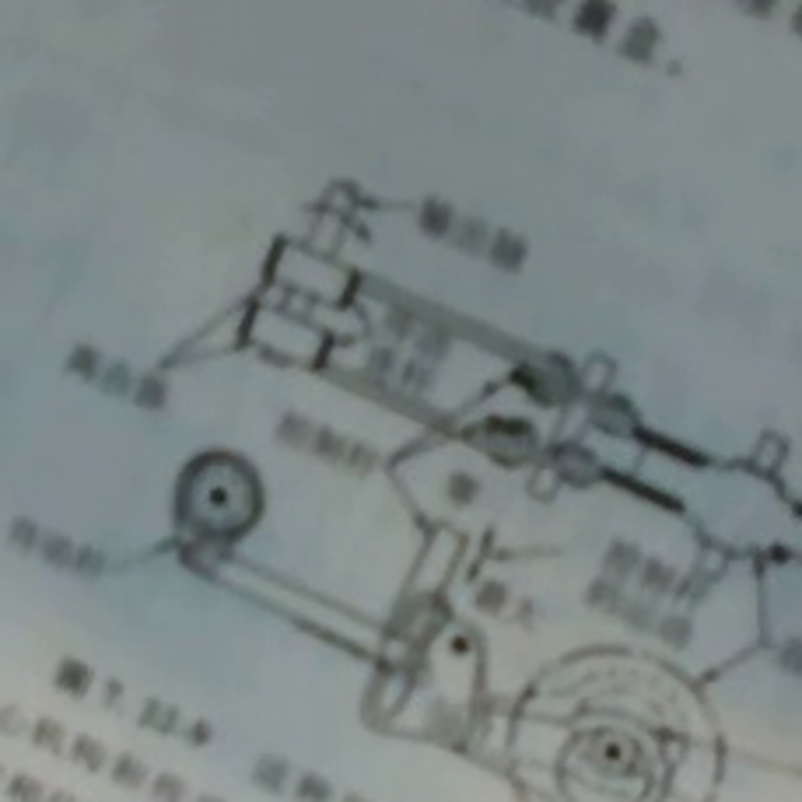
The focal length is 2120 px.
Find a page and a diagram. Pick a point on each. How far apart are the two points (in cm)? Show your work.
Page: pixel (267, 499), depth ≈ 15.9 cm
Diagram: pixel (586, 558), depth ≈ 15.4 cm
Difference in the image plane ≈ 2.4 cm
Depth difference = 15.9 - 15.4 = 0.5 cm
Total distance = √(difference in the image plane² + depth difference²) = √(2.4² + 0.5²) = 2.5 cm
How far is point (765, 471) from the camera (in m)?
0.150
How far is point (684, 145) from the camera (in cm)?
14.7
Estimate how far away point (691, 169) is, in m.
0.148
